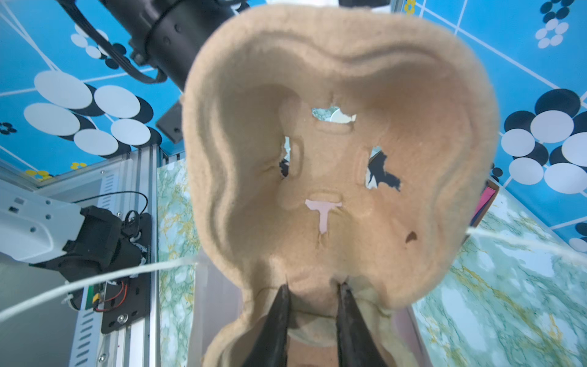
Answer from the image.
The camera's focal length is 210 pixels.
**Question:** Please report how much more distance separates the camera from the spot at 191,50 than from the spot at 227,183. I need it in inches.
**Answer:** 1.6

**Question:** Please report how much more distance separates the camera from the spot at 122,353 than from the spot at 457,164. I need it in inches.
**Answer:** 9.8

**Question:** Please report how much more distance separates the camera from the spot at 103,308 than from the spot at 432,163. I need it in inches.
**Answer:** 10.6

**Question:** Give the depth of the spot at 394,73 relative to the camera. I need it in inches.
**Answer:** 2.6

**Question:** If I drew a straight line from the spot at 457,164 to the spot at 103,308, how long would it be in inches?
**Answer:** 20.7

**Question:** For the log: distance between the spot at 394,73 and the spot at 227,183 in inches?
**Answer:** 2.7

